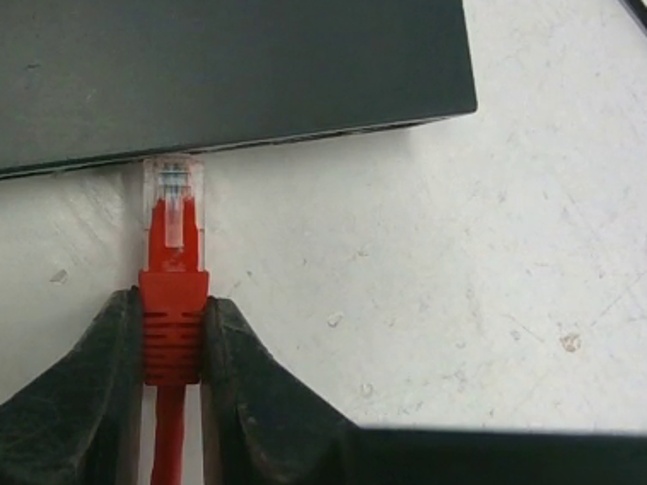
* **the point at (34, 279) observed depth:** 0.14 metres
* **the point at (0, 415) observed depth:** 0.08 metres
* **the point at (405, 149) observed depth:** 0.17 metres
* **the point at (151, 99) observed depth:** 0.13 metres
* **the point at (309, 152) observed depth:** 0.16 metres
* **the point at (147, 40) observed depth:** 0.12 metres
